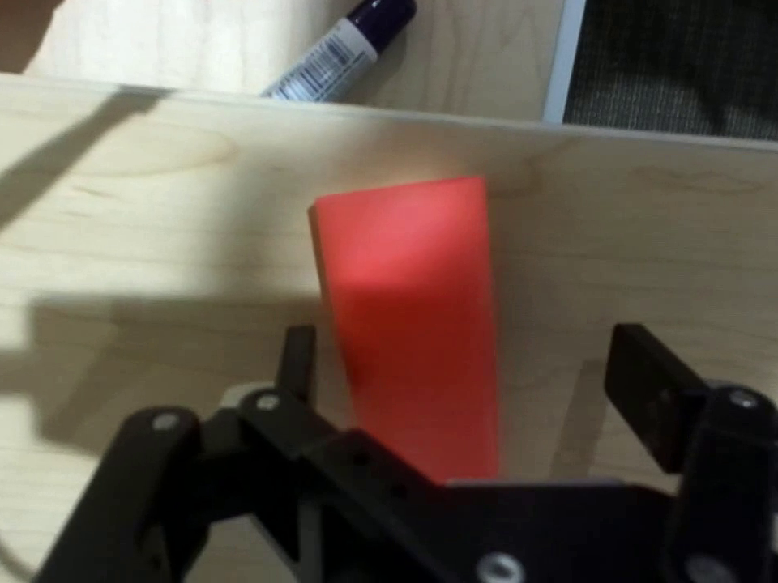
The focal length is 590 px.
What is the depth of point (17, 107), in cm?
15.5
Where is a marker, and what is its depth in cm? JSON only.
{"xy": [344, 53], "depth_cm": 20.7}
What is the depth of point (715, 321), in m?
0.171
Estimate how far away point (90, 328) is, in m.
0.169
